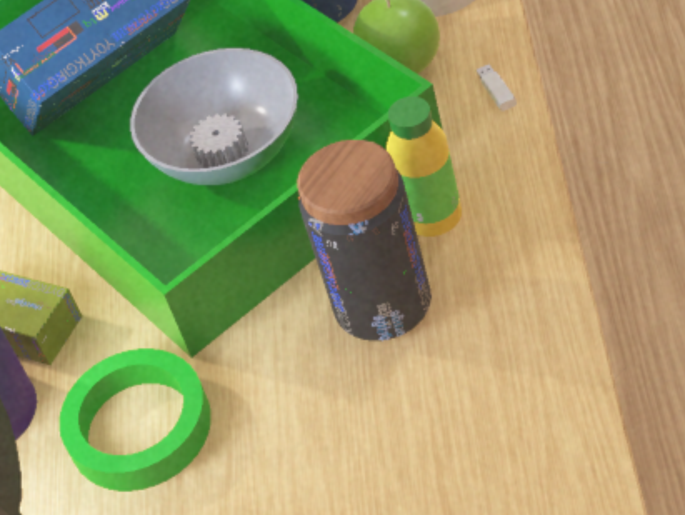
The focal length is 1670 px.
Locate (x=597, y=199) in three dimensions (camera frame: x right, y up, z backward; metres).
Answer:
(0.318, 0.073, -2.090)

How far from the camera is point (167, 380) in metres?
1.198

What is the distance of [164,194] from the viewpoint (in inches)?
52.21

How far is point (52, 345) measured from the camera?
1235mm

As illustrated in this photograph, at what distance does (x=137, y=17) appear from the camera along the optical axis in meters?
1.339

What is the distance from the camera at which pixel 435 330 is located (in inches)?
46.88

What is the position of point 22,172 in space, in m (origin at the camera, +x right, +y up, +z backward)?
(-0.245, 0.065, -1.272)

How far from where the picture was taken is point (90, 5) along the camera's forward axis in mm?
1331

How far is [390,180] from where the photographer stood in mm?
1096

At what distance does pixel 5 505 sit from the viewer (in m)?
0.943

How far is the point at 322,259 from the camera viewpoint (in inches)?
44.76

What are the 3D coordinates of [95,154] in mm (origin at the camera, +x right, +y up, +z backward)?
(-203, 85, -1371)
